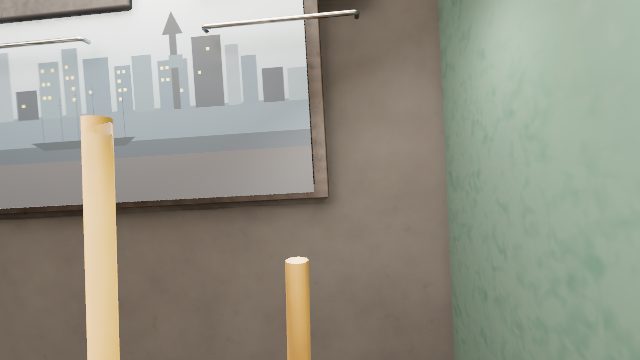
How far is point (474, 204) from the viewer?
0.864 m

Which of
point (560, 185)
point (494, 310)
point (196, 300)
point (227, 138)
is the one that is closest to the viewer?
point (560, 185)

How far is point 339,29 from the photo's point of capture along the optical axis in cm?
109.9

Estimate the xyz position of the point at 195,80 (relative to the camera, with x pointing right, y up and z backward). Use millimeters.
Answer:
(-434, 347, -1072)

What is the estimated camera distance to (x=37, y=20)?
1107 millimetres

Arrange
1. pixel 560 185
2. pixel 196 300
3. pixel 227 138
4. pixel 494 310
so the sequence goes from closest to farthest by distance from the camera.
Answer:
1. pixel 560 185
2. pixel 494 310
3. pixel 227 138
4. pixel 196 300

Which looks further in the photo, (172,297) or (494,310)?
(172,297)

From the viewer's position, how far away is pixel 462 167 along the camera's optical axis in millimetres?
935

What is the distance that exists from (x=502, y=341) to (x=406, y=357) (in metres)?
0.471

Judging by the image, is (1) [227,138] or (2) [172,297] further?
(2) [172,297]

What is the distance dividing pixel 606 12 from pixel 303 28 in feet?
2.682

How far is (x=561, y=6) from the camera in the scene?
493 mm

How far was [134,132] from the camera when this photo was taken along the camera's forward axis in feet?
3.591

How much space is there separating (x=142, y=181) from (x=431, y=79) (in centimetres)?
108.6

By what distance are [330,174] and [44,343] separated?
132.2cm

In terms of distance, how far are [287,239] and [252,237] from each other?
0.433ft

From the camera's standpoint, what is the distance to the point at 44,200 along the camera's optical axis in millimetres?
1128

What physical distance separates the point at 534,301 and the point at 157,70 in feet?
4.153

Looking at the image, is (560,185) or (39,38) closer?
(560,185)

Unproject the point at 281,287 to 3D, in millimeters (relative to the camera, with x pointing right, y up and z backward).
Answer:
(-143, -400, -1147)

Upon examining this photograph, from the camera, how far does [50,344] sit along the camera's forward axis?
122.3cm

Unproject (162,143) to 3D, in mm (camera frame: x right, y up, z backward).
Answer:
(-557, 129, -1088)

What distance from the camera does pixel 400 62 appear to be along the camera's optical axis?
3.568ft
